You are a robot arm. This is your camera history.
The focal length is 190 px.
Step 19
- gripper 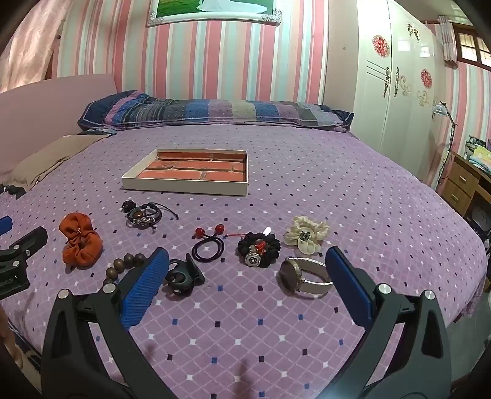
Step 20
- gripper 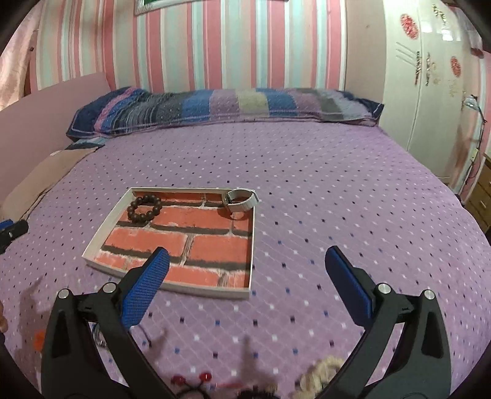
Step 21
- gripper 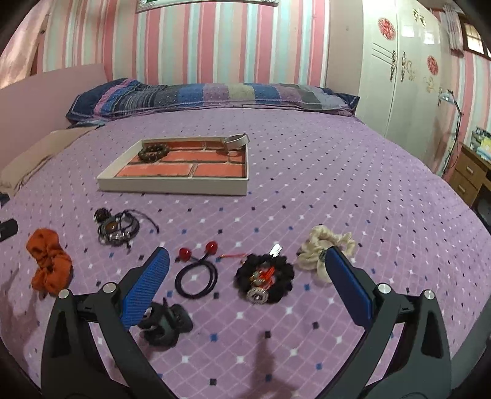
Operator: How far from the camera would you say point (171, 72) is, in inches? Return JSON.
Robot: {"value_in": 55.2}
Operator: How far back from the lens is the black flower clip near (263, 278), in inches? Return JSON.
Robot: {"value_in": 7.6}
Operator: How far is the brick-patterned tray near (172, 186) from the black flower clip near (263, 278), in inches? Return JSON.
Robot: {"value_in": 9.1}
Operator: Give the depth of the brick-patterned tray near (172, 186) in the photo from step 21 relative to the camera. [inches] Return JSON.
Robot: {"value_in": 13.0}
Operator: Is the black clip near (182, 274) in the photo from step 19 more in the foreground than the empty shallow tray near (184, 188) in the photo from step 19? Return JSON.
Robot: {"value": true}
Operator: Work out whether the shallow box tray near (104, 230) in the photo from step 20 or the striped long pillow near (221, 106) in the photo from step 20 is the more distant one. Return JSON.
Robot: {"value": "striped long pillow"}
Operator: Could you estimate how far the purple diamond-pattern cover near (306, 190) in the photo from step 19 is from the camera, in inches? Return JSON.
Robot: {"value_in": 19.0}
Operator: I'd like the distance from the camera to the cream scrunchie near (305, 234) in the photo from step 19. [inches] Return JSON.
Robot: {"value_in": 11.9}
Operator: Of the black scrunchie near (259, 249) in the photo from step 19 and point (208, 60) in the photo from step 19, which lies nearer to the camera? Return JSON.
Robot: {"value": "black scrunchie near (259, 249) in the photo from step 19"}
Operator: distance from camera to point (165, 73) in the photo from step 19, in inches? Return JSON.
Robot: {"value_in": 58.7}
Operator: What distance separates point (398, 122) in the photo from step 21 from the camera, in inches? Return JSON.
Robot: {"value_in": 47.5}
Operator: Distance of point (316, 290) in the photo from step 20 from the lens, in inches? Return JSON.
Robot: {"value_in": 10.1}
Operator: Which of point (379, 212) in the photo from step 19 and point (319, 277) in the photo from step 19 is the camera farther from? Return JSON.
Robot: {"value": "point (379, 212) in the photo from step 19"}
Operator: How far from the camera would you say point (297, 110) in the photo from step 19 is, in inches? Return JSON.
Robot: {"value_in": 51.5}
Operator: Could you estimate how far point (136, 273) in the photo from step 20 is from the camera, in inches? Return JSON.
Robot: {"value_in": 3.1}
